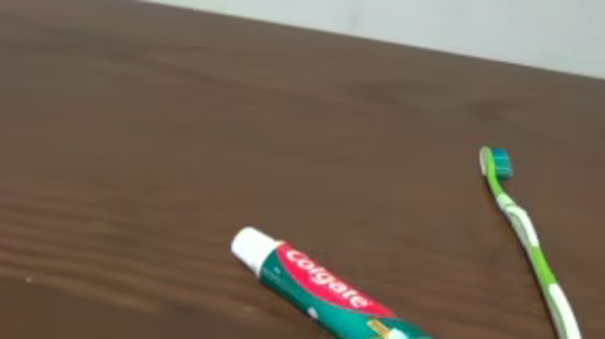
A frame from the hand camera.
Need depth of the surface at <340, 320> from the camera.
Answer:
It's 314 mm away.
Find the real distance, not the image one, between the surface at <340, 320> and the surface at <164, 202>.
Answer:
Best guess: 138 mm.
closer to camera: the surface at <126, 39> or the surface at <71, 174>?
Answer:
The surface at <71, 174> is closer to the camera.
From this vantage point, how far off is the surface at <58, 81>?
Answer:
The depth is 509 mm.
